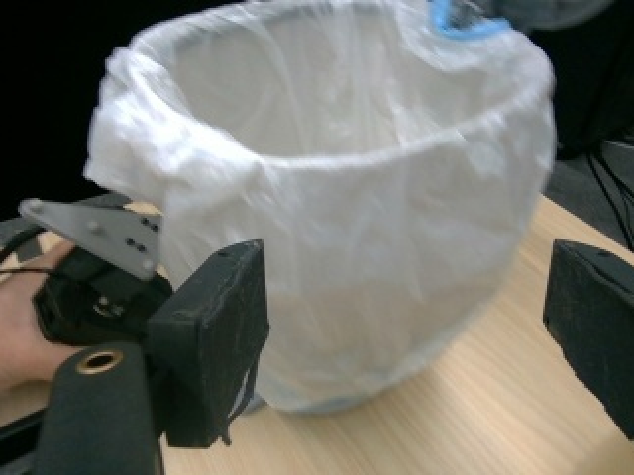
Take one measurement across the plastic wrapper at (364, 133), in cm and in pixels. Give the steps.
Physical size ≈ 22.2 cm
Opposite edges: (175, 284), (485, 38)
Apparent size = √((485 - 175)² + (284 - 38)²) = 396 px
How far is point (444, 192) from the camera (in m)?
0.182
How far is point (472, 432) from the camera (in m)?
0.327
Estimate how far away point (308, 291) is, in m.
0.179
